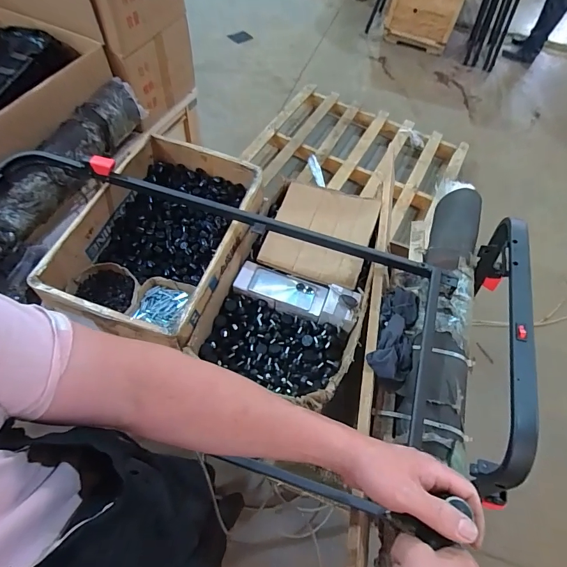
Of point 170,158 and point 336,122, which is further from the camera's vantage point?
point 336,122

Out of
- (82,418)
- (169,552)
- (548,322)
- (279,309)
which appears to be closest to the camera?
(82,418)

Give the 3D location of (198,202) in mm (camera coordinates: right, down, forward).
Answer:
(-196, -189, 858)

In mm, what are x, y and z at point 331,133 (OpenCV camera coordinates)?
(293, -927, 2282)

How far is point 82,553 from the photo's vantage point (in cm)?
30.6

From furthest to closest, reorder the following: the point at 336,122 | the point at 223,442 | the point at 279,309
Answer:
the point at 336,122
the point at 279,309
the point at 223,442

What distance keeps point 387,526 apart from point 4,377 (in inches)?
24.50

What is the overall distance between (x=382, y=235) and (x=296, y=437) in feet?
2.104

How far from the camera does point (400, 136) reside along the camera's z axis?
2261 millimetres

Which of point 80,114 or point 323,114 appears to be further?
point 323,114

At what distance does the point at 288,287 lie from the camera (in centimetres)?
93.3

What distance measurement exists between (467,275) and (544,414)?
1.490 metres

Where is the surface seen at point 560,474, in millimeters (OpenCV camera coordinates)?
(1209, 835, 1616)

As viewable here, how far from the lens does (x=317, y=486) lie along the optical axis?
22.23 inches

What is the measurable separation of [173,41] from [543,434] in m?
2.274

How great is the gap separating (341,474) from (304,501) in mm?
1044

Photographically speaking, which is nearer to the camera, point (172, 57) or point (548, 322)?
point (172, 57)

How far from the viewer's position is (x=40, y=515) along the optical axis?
0.985 ft

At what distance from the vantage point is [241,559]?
4.175 ft

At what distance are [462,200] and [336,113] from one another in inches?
65.24

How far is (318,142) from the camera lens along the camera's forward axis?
2274 millimetres

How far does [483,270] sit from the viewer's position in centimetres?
86.2

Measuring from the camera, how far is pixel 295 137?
7.145 ft
